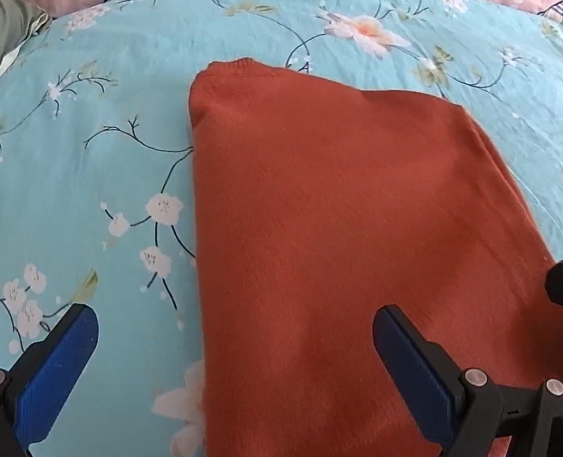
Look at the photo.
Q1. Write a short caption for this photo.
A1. A robot gripper reaches toward a folded rust-colored cloth item lying on a floral sheet.

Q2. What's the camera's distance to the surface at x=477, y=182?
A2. 0.211m

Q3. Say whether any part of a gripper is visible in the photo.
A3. Yes, it is.

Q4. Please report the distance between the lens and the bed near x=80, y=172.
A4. 0.246m

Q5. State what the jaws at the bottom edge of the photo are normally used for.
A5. Grasping and holding objects.

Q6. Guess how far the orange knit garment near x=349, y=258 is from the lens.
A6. 0.174m

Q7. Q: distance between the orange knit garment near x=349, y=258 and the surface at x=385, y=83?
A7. 0.238m

